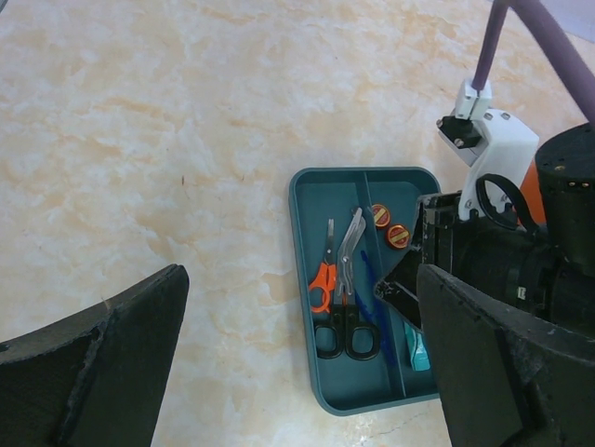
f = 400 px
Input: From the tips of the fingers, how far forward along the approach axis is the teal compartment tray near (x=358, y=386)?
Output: 3.7 centimetres.
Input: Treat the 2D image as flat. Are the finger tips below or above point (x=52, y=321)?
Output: Above.
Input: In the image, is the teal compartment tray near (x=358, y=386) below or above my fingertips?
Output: Below.
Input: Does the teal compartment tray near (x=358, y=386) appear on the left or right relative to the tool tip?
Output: Right.
